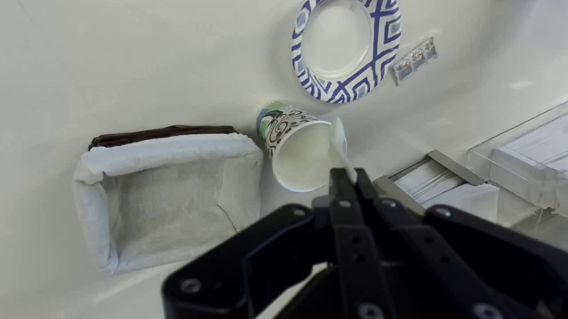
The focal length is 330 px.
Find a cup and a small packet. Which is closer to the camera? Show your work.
Cup: at (293, 155), depth ~ 39.5 cm
Small packet: at (423, 54), depth ~ 47.6 cm
Compare the depths: 39.5 < 47.6
Answer: cup
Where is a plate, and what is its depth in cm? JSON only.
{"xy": [346, 34], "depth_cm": 41.7}
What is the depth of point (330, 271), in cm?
9.0
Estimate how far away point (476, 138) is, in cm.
62.8
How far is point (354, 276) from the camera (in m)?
0.082
